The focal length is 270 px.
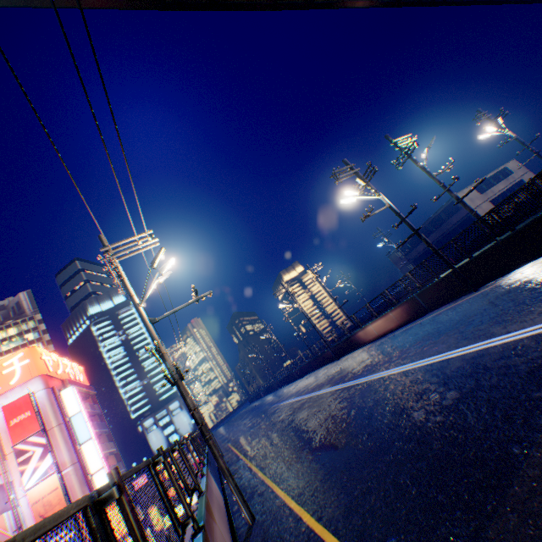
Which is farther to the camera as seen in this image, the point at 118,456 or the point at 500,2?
the point at 118,456

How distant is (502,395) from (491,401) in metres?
0.21

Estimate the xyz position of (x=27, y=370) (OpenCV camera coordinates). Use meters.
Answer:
(-28.61, 11.69, 31.84)

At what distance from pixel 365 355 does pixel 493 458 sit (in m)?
15.4

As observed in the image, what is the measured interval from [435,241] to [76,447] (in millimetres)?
54449

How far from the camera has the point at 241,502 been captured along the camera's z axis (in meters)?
6.87

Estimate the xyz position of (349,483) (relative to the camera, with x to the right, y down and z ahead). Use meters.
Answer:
(1.55, 4.20, 5.37)

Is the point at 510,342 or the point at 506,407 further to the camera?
the point at 510,342

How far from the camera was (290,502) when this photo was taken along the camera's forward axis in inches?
249

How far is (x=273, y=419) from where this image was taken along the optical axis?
19891mm

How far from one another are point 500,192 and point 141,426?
9520 centimetres

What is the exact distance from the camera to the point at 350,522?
430 cm

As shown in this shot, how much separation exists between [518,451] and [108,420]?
307ft

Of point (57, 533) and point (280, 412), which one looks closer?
point (57, 533)

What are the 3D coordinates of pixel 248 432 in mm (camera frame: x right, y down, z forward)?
(-1922, 13813, 23203)

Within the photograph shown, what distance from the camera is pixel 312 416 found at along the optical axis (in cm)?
1257

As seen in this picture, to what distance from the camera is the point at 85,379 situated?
44469mm

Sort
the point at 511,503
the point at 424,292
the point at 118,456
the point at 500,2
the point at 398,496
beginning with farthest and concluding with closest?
the point at 118,456, the point at 500,2, the point at 424,292, the point at 398,496, the point at 511,503

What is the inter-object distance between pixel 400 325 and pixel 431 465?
15958 mm

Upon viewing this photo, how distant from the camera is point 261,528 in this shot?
6121 millimetres

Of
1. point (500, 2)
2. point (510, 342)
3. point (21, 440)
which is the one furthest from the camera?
point (21, 440)

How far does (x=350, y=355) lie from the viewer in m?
23.8

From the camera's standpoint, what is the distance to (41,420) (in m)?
30.0
